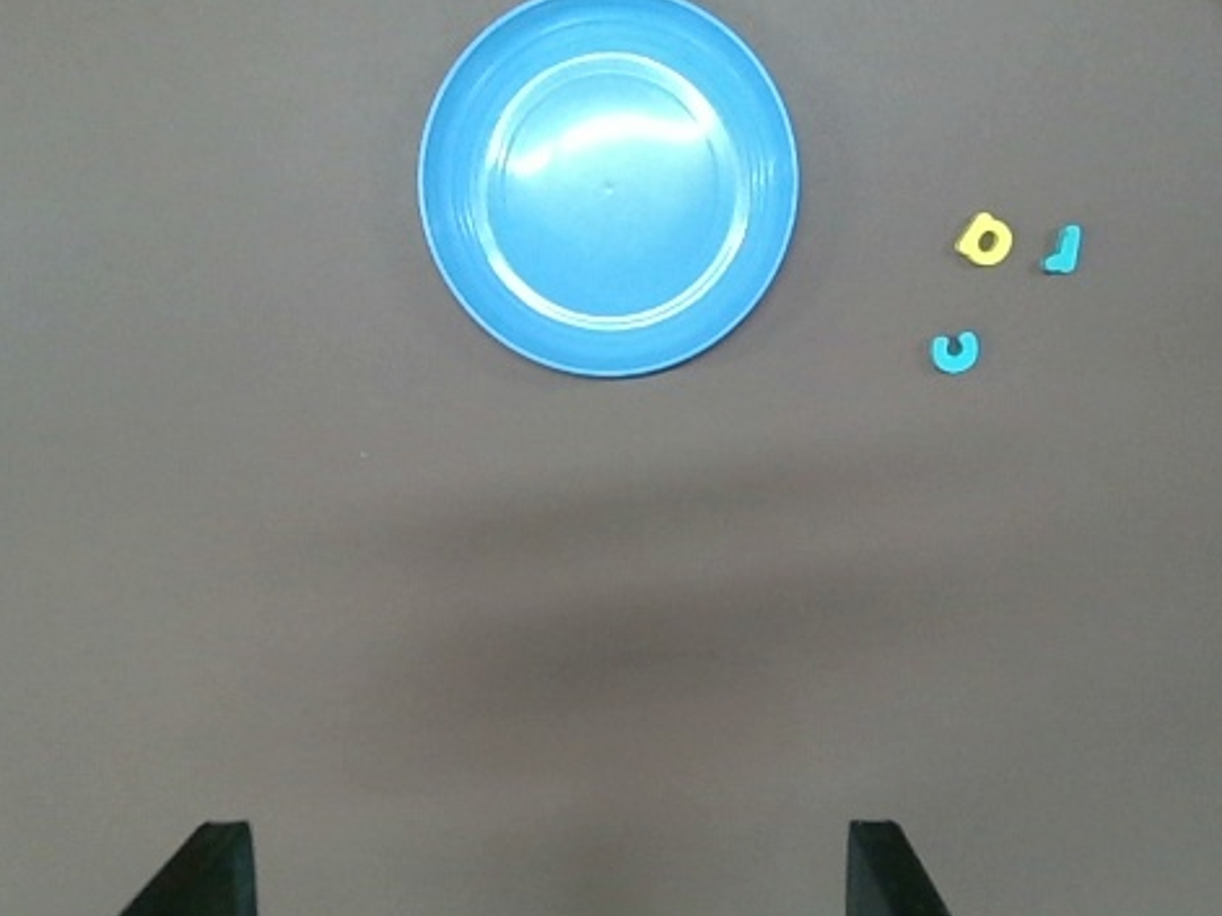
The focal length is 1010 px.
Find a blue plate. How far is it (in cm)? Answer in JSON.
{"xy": [605, 151], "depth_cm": 53.7}
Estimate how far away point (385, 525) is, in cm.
58.5
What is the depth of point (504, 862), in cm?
62.8
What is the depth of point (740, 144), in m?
0.530
